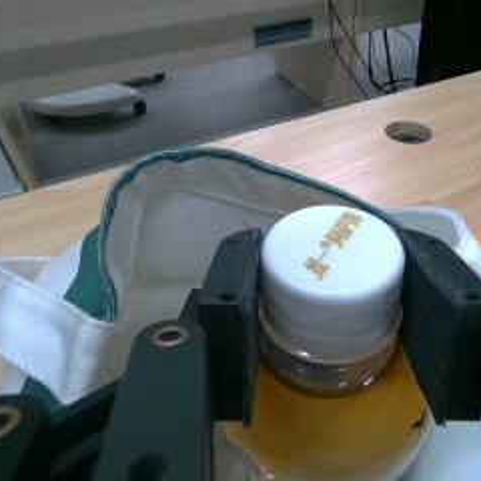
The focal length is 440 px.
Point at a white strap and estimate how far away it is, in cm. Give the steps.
Pixel: (25, 313)
Opposite edges: (8, 362), (67, 302)
Size in pixels = √((67 - 8)² + (362 - 302)²) = 84 px
True size ≈ 2.6 cm
Distance from the camera = focal length · true size / size in pixels = 440 · 2.6 / 84 = 13.6 cm
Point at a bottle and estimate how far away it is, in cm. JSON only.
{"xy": [343, 421], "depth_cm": 8.1}
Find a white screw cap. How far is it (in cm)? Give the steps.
Pixel: (331, 247)
Opposite edges: (263, 281), (399, 281)
Size in pixels = 399 - 263 = 136 px
True size ≈ 2.5 cm
Distance from the camera = focal length · true size / size in pixels = 440 · 2.5 / 136 = 8.1 cm
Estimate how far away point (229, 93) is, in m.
1.937
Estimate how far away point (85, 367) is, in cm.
10.8
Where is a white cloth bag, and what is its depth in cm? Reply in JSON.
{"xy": [69, 305], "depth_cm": 12.7}
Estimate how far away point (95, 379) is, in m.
0.111
